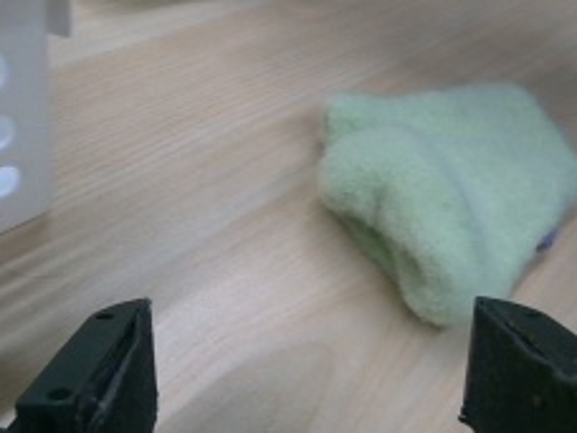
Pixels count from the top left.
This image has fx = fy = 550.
Q1. If you ran np.flipud on the photo, which side would the green fabric at pixel (454, 175) appear on, left or right?
A1. right

Q2. If a hand at the photo's centre reaches for the green fabric at pixel (454, 175), does it go right or left?
A2. right

